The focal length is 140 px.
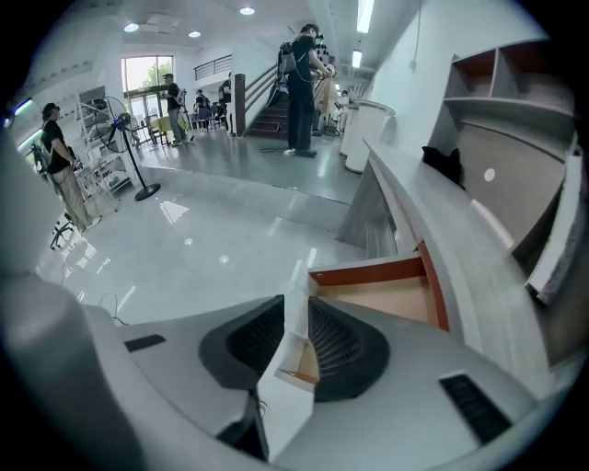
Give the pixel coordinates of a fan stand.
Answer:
(138,175)

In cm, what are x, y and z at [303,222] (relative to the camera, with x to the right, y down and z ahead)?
(5.0, -7.5, 120.2)

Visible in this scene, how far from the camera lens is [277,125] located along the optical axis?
2573 millimetres

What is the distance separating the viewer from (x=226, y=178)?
3.620 feet

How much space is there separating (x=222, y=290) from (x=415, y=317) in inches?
34.50

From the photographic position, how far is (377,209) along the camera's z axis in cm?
80.3

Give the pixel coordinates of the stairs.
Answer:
(271, 120)

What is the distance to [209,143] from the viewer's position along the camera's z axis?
6.904 feet

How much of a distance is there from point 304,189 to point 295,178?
0.21 metres

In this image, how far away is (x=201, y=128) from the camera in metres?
3.36

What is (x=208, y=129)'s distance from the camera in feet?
10.97

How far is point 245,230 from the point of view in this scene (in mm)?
1080

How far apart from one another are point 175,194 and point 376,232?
215.7 cm

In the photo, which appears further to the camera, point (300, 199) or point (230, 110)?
point (230, 110)

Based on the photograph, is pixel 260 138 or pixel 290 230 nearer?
pixel 290 230

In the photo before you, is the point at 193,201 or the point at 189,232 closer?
the point at 189,232

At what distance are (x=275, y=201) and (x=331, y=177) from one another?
2.049ft

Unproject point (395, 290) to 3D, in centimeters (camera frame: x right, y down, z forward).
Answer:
(16.7, 10.2, 19.8)

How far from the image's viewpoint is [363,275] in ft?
0.74
